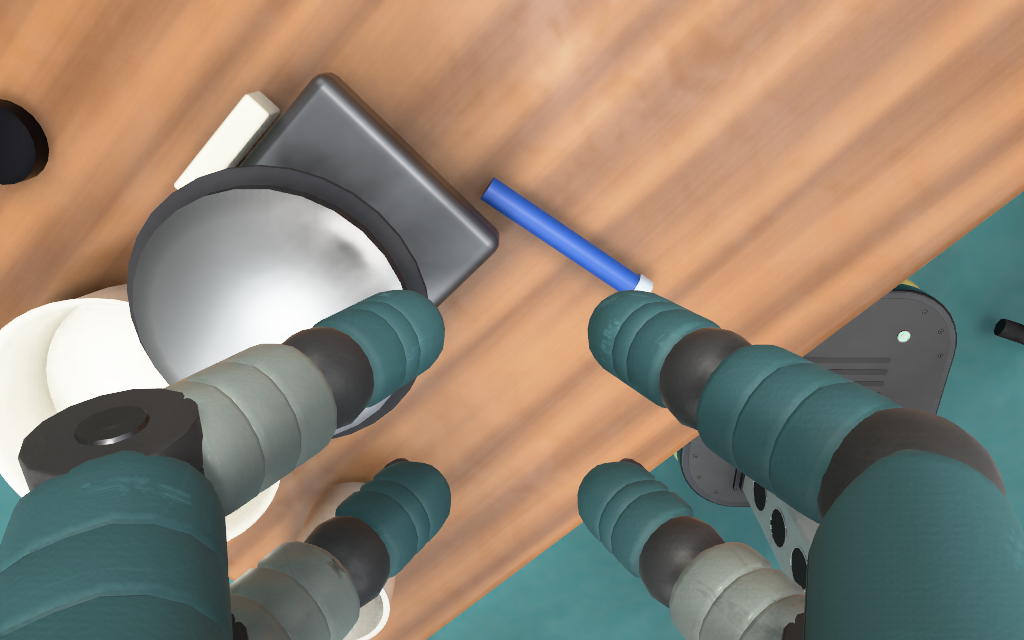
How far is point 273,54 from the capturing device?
372 millimetres

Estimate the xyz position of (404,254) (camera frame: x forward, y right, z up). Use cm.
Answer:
(28.1, -4.6, 2.8)

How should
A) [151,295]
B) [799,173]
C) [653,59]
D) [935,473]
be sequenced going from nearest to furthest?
[935,473] → [151,295] → [653,59] → [799,173]

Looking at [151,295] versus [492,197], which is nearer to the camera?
[151,295]

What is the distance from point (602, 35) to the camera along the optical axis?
1.206 feet

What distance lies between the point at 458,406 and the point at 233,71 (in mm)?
254

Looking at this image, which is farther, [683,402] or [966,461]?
[683,402]

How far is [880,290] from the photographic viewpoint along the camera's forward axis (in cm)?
42.9

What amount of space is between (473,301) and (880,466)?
1.221ft

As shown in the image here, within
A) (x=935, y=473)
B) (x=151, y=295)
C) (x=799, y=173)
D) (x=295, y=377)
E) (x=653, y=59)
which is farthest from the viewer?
(x=799, y=173)

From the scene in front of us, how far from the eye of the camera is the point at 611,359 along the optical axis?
0.111 m

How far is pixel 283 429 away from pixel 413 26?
0.334m

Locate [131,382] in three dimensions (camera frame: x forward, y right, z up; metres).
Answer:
(0.454, -0.263, -0.043)

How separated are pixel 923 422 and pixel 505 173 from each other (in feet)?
1.127

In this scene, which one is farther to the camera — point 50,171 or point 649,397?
point 50,171

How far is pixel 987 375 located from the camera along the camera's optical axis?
138.5 centimetres

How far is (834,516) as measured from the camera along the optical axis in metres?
0.066

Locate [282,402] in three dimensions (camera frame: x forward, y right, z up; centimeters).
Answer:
(8.5, -3.0, -1.1)

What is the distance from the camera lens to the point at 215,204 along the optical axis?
26.2 cm

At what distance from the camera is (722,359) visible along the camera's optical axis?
0.309 feet

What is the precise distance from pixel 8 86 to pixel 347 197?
10.32 inches

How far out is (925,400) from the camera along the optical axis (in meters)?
1.126

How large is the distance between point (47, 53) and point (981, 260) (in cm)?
148.9
